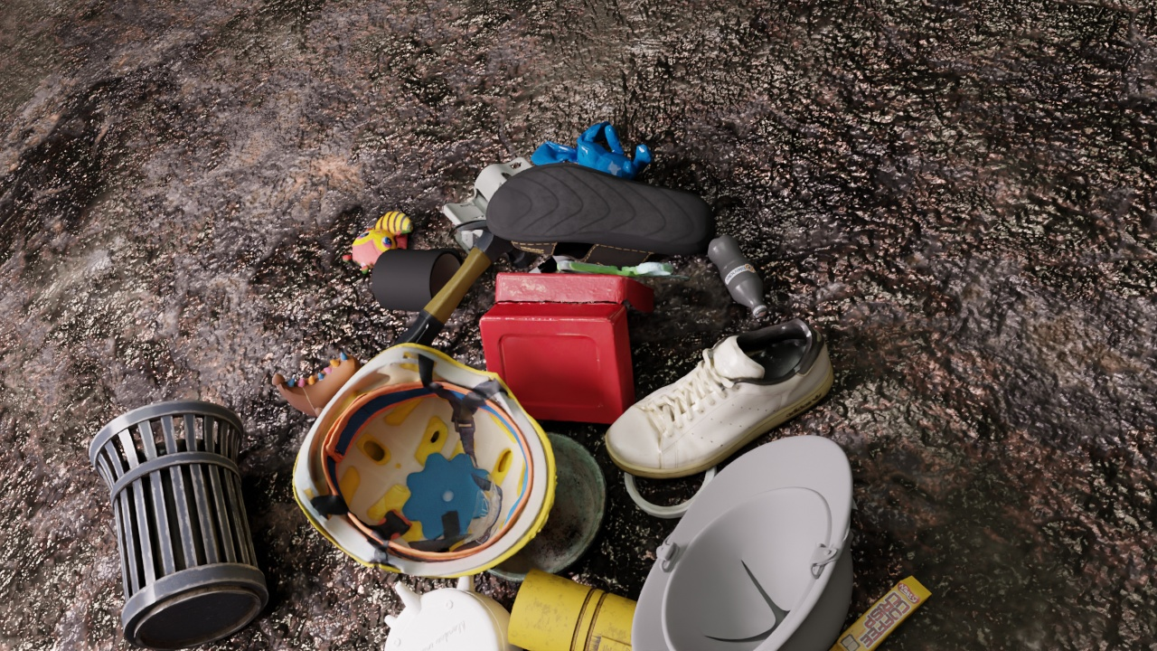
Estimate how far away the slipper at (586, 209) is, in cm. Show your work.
Edges: (489, 200), (713, 215)
Real size parallel to the image plane ≈ 26.5 cm
Size in the image = sqrt((713 - 489)^2 + (215 - 200)^2) = 225 px
Focal length ≈ 830 px
Distance = focal length * real size / size in the image = 830 * 26.5 / 225 = 97.8 cm
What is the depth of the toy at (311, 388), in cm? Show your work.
Edges: (346, 354), (298, 410)
Real size parallel to the image plane ≈ 8.9 cm
Size in the image = sqrt((346 - 298)^2 + (410 - 354)^2) = 74 px
Distance = focal length * real size / size in the image = 830 * 8.9 / 74 = 99.8 cm
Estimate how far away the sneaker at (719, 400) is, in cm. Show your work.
Edges: (617, 464), (823, 338)
Real size parallel to the image plane ≈ 23.4 cm
Size in the image = sqrt((823 - 617)^2 + (464 - 338)^2) = 241 px
Distance = focal length * real size / size in the image = 830 * 23.4 / 241 = 80.6 cm
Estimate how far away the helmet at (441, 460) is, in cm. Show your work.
Edges: (293, 470), (556, 470)
Real size parallel to the image plane ≈ 25.6 cm
Size in the image = 556 - 293 = 263 px
Distance = focal length * real size / size in the image = 830 * 25.6 / 263 = 80.8 cm
